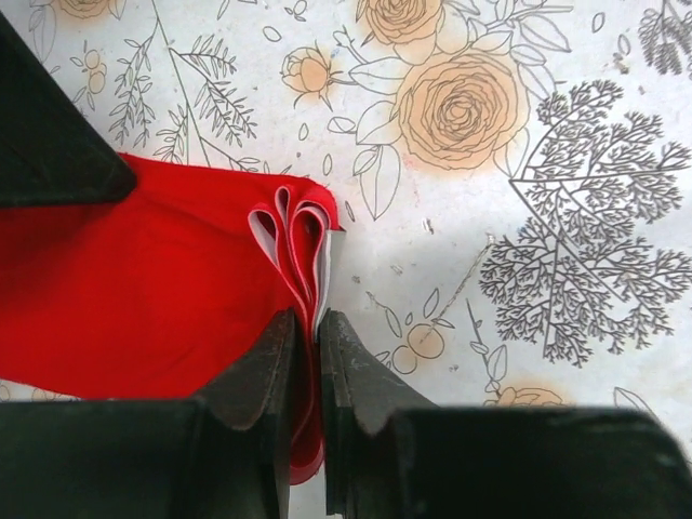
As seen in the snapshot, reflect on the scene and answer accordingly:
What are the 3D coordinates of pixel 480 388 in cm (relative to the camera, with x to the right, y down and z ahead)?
(4.4, 4.3, 15.6)

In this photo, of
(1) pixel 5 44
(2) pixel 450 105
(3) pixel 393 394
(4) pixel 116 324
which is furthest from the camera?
(4) pixel 116 324

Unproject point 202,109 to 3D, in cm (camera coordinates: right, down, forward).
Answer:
(-5.7, -6.0, 18.2)

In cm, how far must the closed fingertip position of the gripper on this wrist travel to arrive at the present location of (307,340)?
1.8

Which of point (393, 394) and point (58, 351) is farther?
point (58, 351)

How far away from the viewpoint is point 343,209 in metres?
0.167

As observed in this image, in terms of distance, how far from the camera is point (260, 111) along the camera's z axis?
0.575 ft

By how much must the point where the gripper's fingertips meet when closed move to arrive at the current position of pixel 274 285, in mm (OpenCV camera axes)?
(-15, -11, 11)

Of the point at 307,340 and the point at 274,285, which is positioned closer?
the point at 307,340

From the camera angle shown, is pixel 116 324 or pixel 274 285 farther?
pixel 116 324

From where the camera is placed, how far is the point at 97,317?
0.184 meters

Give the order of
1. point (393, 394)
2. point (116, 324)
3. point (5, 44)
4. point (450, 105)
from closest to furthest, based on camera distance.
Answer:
point (393, 394) < point (5, 44) < point (450, 105) < point (116, 324)

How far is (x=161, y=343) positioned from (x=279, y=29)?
12.8 centimetres

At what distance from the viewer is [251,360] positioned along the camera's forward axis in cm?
9.7

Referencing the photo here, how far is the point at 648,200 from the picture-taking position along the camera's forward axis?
14.1 cm

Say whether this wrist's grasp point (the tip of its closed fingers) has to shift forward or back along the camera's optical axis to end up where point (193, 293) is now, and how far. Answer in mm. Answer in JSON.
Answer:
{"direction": "forward", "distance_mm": 23}

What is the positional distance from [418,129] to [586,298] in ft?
0.249

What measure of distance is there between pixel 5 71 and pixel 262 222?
85 millimetres

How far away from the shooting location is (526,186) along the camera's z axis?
150mm

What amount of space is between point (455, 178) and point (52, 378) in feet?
0.610

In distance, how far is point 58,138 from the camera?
144 millimetres

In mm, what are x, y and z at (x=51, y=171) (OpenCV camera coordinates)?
(-96, -29, 145)

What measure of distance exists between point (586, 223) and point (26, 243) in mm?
217

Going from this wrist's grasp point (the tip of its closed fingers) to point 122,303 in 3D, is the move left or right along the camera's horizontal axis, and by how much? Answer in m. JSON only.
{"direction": "left", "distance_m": 0.079}

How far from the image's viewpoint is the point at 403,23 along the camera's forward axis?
0.159 metres

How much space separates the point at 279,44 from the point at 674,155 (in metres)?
0.134

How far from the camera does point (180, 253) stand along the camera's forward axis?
0.568 feet
